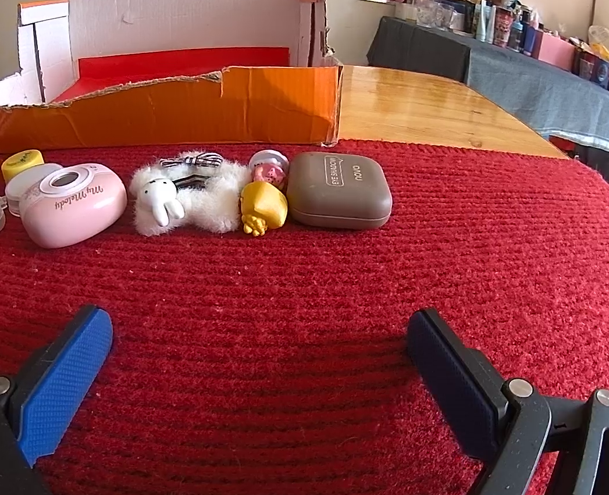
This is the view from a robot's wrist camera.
Input: Pick the farther one: the spot at (x=114, y=305) or the spot at (x=68, y=447).
Output: The more distant is the spot at (x=114, y=305).
Input: The spot at (x=11, y=7) is how far from the camera? Measure in centimeters.
Output: Around 86.7 centimeters.
Input: The spot at (x=409, y=31) — depth? Measure in centimeters.
Output: About 93.6 centimeters from the camera.
Input: How far away does the spot at (x=432, y=406) sit from the point where this was shot? Measure in centimeters.
Output: It's roughly 9.8 centimeters from the lens.
Input: Based on this photo, what's the distance between the spot at (x=68, y=447) and the spot at (x=326, y=304)? Measure in centimeters.
Output: Estimated: 9.7 centimeters.
